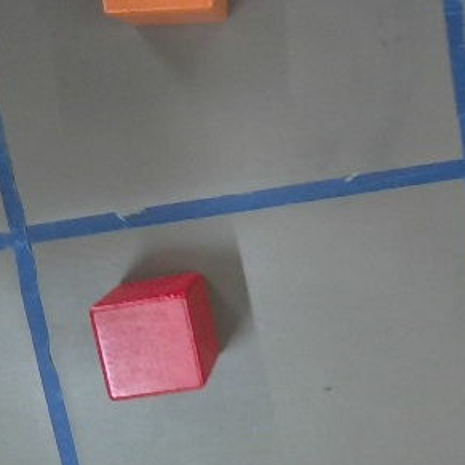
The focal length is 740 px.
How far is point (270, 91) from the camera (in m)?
0.381
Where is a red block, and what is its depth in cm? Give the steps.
Pixel: (155, 331)
Opposite edges: (98, 346), (215, 327)
Size in pixels = sqrt((215 - 98)^2 + (346 - 327)^2) = 119 px
Real size ≈ 6.2 cm
Distance from the camera = focal length * real size / size in pixels = 740 * 6.2 / 119 = 38.6 cm
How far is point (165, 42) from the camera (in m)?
0.379
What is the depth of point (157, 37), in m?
0.378
